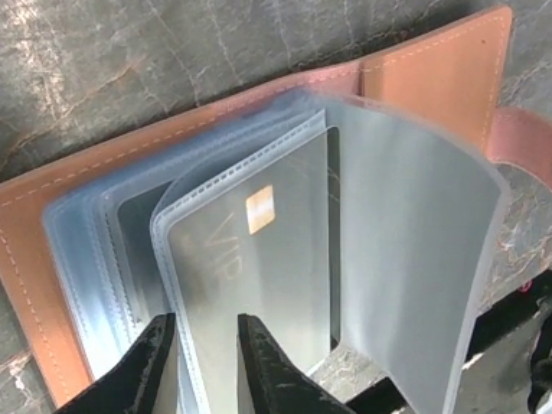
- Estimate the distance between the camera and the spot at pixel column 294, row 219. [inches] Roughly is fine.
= 6
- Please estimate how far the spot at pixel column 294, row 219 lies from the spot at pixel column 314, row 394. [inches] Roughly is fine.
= 3
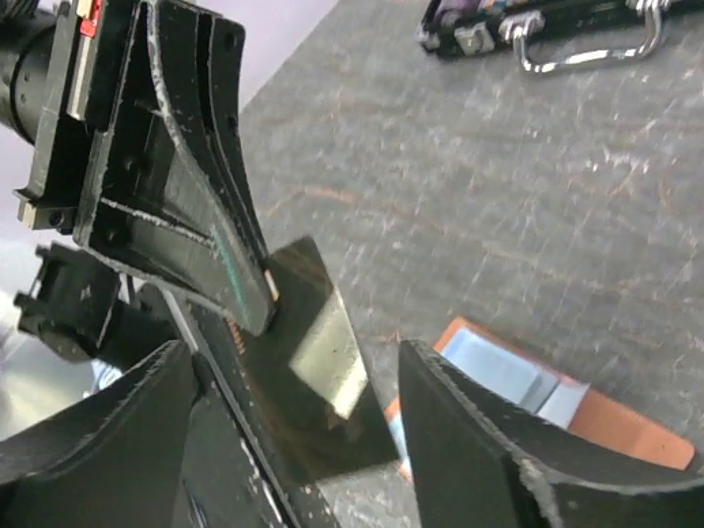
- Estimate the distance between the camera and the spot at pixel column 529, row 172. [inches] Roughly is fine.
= 17
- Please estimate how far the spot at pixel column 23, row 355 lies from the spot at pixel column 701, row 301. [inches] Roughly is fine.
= 30
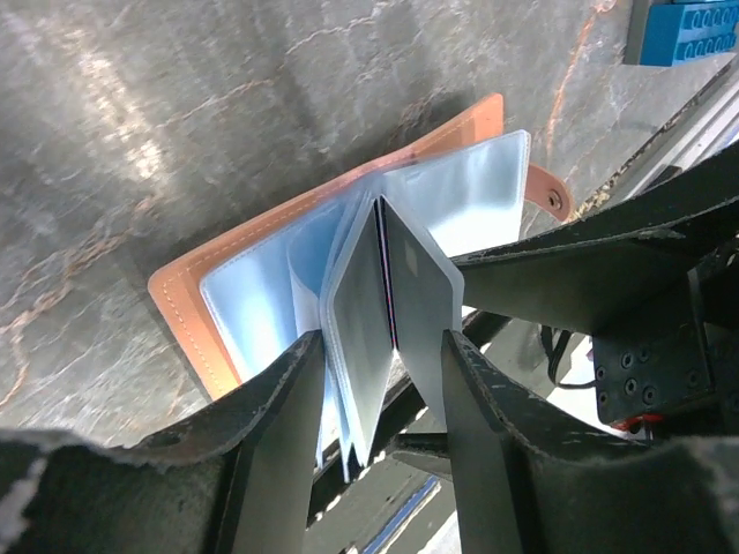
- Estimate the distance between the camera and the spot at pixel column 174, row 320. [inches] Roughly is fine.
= 6
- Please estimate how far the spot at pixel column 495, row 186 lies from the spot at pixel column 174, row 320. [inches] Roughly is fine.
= 6
